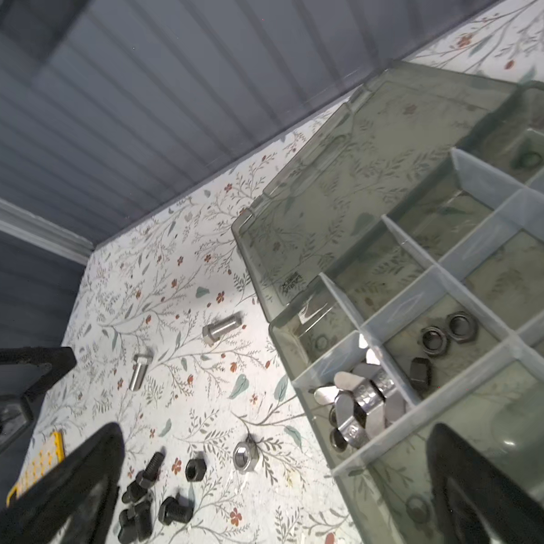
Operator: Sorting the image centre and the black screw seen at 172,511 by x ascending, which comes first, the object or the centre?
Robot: the object
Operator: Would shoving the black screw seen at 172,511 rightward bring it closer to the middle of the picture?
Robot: yes
